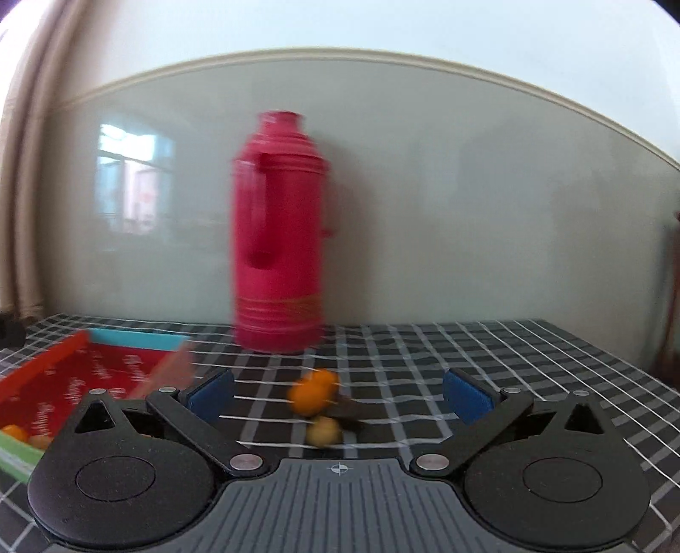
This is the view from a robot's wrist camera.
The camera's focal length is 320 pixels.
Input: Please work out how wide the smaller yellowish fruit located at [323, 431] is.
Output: Somewhere near 0.029 m.
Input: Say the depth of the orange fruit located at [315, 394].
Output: Maybe 0.287 m.
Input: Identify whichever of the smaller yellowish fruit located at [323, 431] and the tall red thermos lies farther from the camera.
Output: The tall red thermos, by depth.
